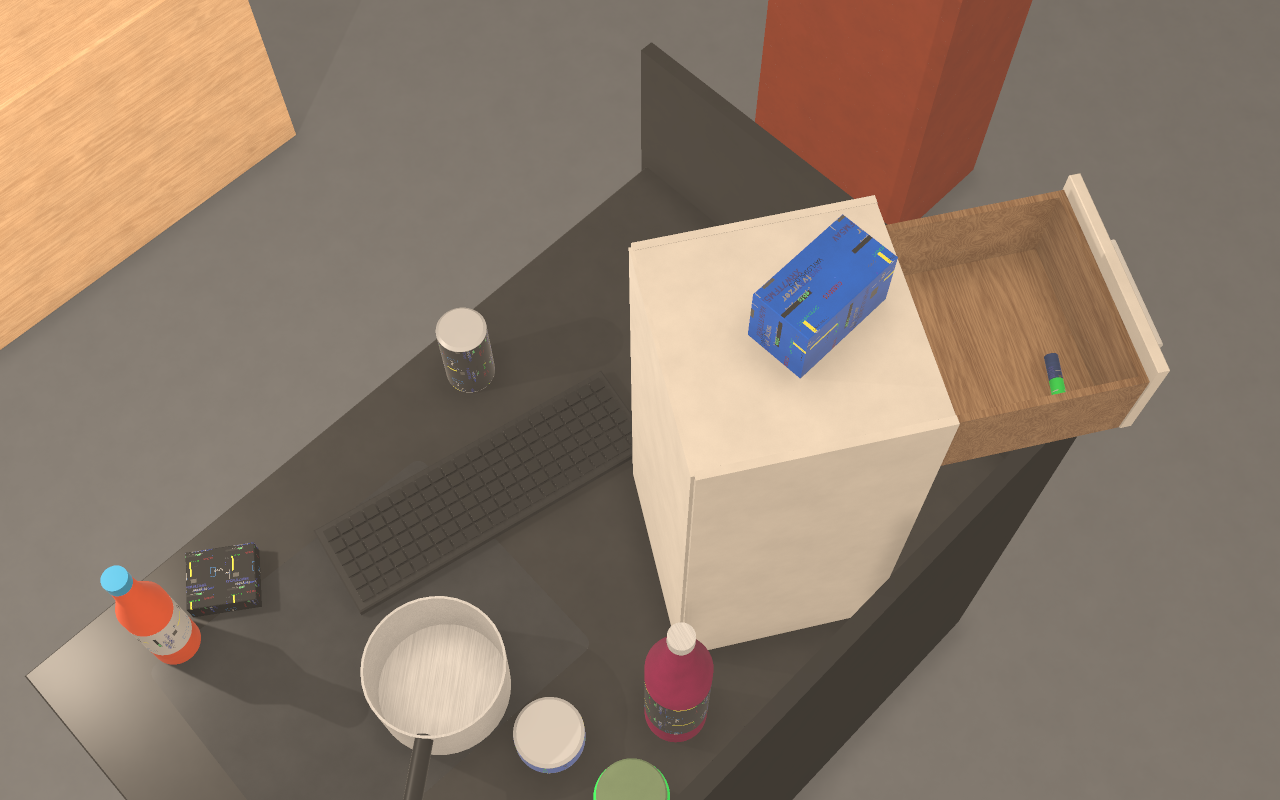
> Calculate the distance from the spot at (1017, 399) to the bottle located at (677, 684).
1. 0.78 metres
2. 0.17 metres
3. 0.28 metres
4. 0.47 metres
4
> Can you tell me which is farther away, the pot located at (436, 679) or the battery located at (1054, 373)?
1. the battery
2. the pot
2
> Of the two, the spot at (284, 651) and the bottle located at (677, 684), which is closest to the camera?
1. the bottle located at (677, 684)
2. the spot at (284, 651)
1
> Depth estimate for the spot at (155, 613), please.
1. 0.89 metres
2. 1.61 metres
2
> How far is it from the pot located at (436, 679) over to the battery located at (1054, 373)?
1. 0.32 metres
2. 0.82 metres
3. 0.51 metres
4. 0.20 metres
2
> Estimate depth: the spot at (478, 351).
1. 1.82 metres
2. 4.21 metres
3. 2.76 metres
1
